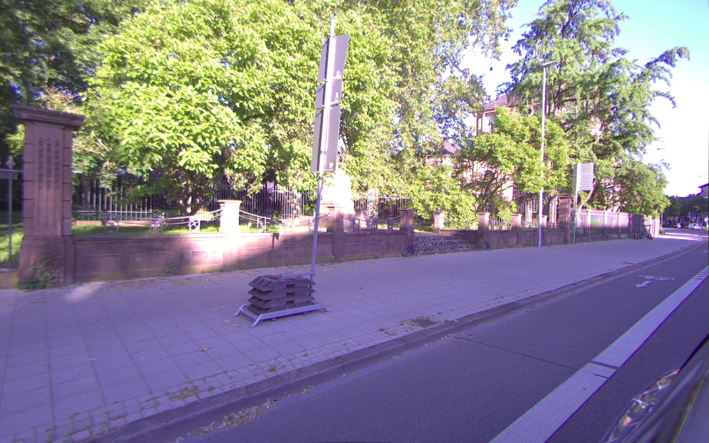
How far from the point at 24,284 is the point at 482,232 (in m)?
14.0

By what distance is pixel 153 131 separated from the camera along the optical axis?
5551 mm

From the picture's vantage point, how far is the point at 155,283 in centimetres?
635

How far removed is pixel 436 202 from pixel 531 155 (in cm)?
492

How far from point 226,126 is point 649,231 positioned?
41029 millimetres

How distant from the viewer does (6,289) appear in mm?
5566

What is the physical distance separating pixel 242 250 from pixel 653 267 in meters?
13.0

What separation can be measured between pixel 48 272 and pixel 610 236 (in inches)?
1200

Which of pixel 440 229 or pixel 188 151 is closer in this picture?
pixel 188 151

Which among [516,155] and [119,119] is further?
[516,155]

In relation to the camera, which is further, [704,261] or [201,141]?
[704,261]

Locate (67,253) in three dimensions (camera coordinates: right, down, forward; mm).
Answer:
(-4635, 563, 6015)

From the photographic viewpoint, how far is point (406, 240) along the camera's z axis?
11.7 m

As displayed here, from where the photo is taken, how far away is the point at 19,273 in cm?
572

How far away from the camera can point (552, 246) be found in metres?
17.6

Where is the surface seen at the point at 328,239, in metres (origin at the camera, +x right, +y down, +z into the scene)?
(-0.55, 0.57, 9.68)

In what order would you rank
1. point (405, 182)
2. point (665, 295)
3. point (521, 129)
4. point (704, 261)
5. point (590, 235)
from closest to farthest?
1. point (665, 295)
2. point (704, 261)
3. point (521, 129)
4. point (590, 235)
5. point (405, 182)

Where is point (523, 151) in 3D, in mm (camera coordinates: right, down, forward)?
(8022, -2917, 16914)

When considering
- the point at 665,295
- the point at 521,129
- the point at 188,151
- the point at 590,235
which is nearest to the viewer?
the point at 188,151

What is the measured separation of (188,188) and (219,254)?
4754 mm

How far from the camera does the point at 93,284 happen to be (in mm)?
6085

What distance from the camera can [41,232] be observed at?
5.79 m

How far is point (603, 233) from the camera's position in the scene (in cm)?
2511
